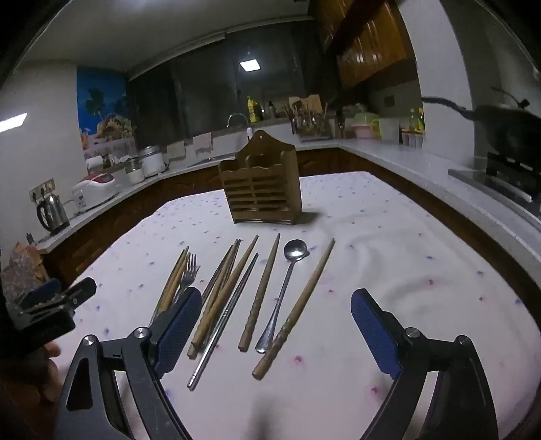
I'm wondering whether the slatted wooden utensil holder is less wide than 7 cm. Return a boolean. false
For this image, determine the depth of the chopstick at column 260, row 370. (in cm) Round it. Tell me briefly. About 15 cm from the camera.
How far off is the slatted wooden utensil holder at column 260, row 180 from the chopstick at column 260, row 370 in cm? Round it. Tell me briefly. About 32 cm, straight-line.
